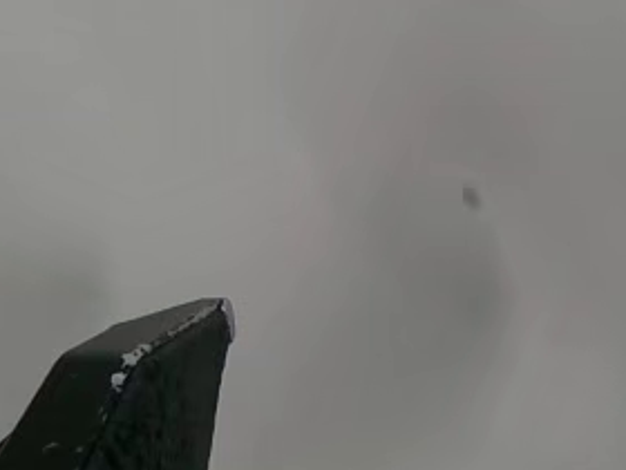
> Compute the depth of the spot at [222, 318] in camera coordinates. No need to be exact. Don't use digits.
ten centimetres
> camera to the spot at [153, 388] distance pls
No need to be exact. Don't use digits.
eight centimetres
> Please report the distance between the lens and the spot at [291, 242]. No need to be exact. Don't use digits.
thirteen centimetres
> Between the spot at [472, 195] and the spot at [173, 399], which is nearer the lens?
the spot at [173, 399]
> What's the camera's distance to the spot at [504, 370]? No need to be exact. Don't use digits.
thirteen centimetres
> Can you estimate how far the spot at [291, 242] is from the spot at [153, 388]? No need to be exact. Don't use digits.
five centimetres
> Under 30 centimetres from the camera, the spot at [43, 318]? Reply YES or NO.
YES
